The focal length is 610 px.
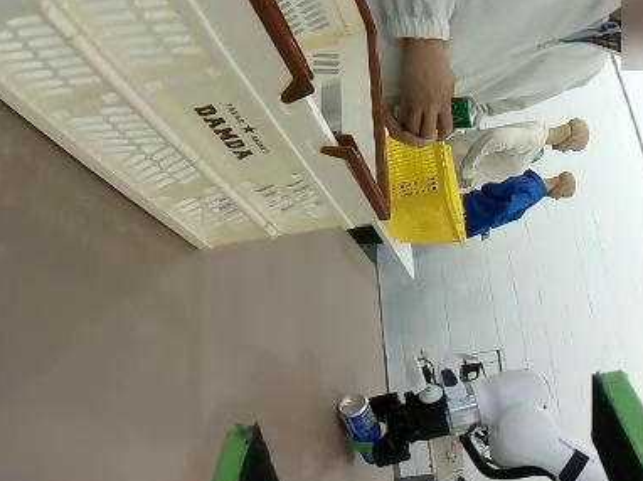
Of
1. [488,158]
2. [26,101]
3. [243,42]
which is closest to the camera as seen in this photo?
[243,42]

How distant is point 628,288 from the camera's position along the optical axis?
4358 millimetres

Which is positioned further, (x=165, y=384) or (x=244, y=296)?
(x=244, y=296)

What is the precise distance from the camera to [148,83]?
1.206ft

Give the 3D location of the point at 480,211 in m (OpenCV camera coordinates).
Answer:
(0.950, -0.175, 3.559)

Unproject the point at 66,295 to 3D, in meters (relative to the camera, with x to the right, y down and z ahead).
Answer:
(-0.191, 0.041, 0.428)

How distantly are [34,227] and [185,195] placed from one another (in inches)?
5.91

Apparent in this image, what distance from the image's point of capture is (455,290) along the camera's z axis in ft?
16.414

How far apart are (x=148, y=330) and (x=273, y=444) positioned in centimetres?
27.4

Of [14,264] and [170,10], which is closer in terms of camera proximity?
[170,10]

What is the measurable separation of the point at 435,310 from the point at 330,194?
4.638 m

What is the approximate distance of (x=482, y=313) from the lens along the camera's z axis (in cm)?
484.0

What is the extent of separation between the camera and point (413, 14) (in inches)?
36.63

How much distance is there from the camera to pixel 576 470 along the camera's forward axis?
2.941 feet

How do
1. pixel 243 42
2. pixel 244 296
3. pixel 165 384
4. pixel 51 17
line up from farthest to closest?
pixel 244 296 > pixel 165 384 > pixel 243 42 > pixel 51 17

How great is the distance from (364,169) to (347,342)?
667 mm

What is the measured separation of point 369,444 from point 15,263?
73.3 centimetres

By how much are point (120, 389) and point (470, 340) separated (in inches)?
180.97

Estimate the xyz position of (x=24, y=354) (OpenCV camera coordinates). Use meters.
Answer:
(-0.201, 0.076, 0.373)

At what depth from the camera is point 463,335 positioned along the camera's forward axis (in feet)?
15.883

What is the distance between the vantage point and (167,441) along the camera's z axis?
51.4 cm

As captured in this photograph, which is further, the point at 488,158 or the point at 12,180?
the point at 488,158

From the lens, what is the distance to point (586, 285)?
14.859 feet
